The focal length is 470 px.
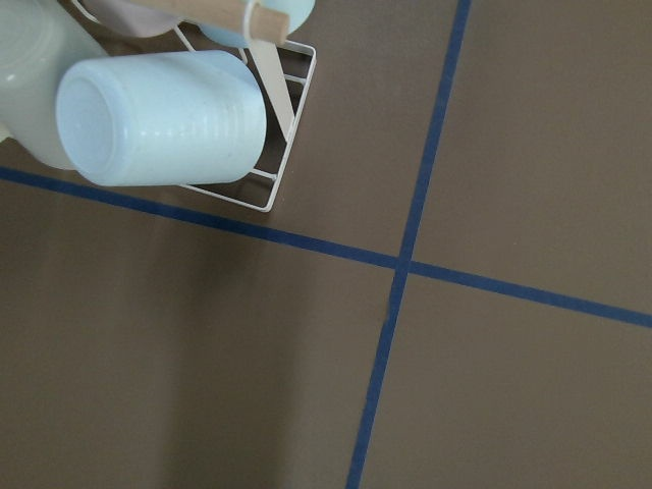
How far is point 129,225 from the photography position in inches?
14.50

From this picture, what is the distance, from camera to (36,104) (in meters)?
0.225

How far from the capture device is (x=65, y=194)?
0.370 metres

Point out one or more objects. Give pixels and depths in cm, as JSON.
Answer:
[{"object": "pale blue cup", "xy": [163, 117], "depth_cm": 21.5}]

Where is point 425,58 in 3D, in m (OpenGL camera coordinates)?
(0.077, 0.145, -0.370)

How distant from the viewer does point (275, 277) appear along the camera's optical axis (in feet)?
1.195

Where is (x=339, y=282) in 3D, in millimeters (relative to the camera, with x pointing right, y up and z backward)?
(10, -31, -363)

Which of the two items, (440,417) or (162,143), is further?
(440,417)

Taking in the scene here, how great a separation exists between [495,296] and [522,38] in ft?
0.668

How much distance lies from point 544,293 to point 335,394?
0.177m

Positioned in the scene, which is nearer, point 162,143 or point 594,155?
point 162,143

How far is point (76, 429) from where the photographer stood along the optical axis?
0.362 meters

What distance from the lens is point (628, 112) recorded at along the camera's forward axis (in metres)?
0.365

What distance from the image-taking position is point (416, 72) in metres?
0.369

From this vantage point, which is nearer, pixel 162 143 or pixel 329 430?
pixel 162 143

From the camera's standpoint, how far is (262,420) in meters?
0.360

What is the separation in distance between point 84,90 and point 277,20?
92mm

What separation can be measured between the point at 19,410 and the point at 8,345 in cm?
5.0
